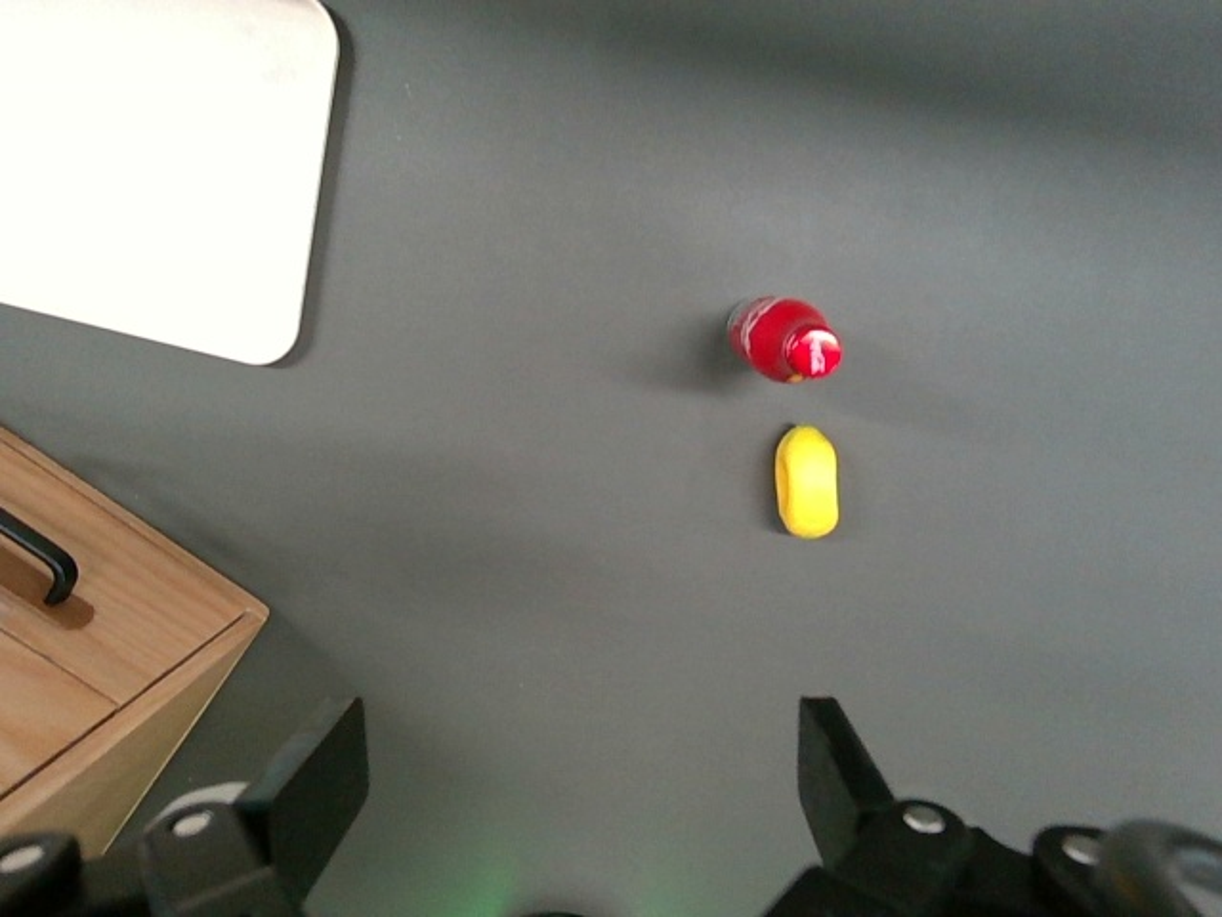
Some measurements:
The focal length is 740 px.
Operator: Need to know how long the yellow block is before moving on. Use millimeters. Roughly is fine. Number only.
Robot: 81
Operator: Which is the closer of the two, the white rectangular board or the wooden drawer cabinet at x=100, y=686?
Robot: wooden drawer cabinet
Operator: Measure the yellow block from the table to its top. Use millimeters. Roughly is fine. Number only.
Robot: 44
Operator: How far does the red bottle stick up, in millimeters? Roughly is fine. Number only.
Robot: 175
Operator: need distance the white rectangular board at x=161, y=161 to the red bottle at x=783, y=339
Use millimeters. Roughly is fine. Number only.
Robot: 464
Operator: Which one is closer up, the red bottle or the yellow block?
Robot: red bottle
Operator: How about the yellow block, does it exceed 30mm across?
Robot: yes
